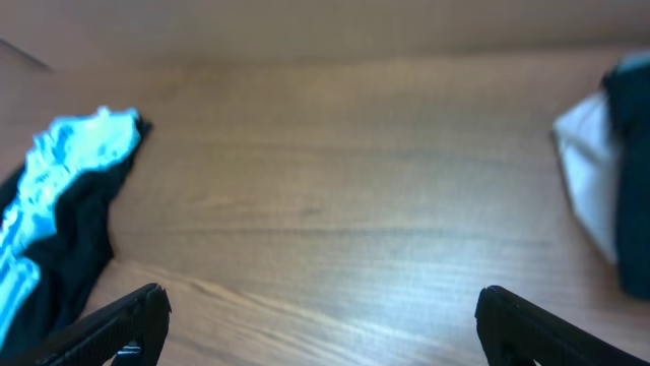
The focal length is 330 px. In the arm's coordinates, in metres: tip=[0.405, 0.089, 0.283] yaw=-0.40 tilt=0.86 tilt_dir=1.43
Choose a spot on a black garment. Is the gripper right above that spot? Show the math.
Black garment: pixel (626, 84)
Going straight down, the gripper lands at: (400, 315)
Error right in the picture ≈ 0.219 m
Error up in the picture ≈ 0.188 m
Picture right, in the arm's axes = (cos(yaw), sin(yaw)) = (cos(-0.40), sin(-0.40)) = (0.921, -0.389)
Picture up, in the arm's axes = (-sin(yaw), cos(yaw)) = (0.389, 0.921)
Move = error right · picture right + error up · picture up = 0.219 · (0.921, -0.389) + 0.188 · (0.389, 0.921) = (0.275, 0.088) m
Goal = tip + move = (0.405, 0.089) + (0.275, 0.088) = (0.680, 0.177) m
Length of the move = √(0.275² + 0.088²) = 0.289 m
Lined up (within 0.02 m)? 0.289 ≥ 0.02, so no
